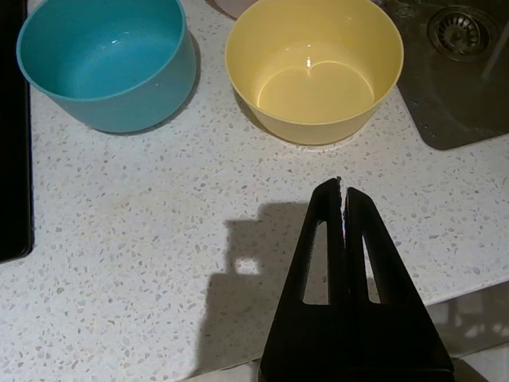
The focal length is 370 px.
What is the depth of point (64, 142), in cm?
29.7
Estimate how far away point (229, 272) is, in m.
0.256
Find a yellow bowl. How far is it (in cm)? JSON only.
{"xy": [315, 49], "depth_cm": 31.1}
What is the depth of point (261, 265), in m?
0.258
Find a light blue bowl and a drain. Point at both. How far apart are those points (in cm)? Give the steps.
Light blue bowl: pixel (105, 50), depth ≈ 31.2 cm
Drain: pixel (462, 27), depth ≈ 32.3 cm
Gap in the image plane ≈ 30.9 cm
Depth gap = 32.3 - 31.2 = 1.1 cm
Straight-line distance = √(gap in the image plane² + depth gap²) = √(30.9² + 1.1²) = 30.9 cm
